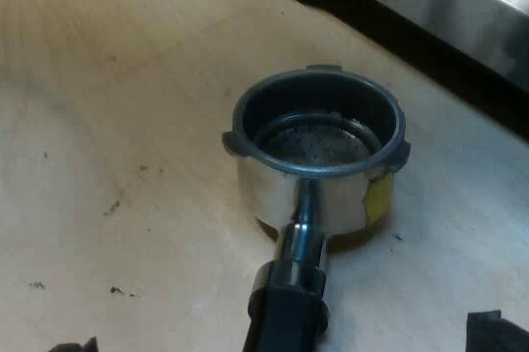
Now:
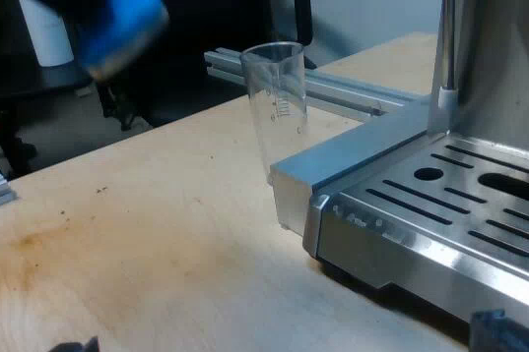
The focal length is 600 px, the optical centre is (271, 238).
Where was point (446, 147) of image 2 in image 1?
out of view
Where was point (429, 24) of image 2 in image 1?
out of view
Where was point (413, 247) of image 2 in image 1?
out of view
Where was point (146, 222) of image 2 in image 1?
out of view
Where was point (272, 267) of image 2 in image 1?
out of view
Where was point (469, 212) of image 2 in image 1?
out of view
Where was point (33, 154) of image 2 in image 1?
out of view
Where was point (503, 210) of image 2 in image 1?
out of view
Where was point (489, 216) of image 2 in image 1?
out of view
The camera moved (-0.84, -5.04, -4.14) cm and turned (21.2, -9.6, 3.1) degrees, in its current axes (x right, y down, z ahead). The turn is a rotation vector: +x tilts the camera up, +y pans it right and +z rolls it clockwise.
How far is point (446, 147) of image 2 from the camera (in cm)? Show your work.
Same point in image 1: out of view, so can't triangulate
Depth ≈ 42.9 cm
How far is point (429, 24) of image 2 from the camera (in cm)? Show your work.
Same point in image 1: out of view, so can't triangulate
Depth ≈ 125.1 cm
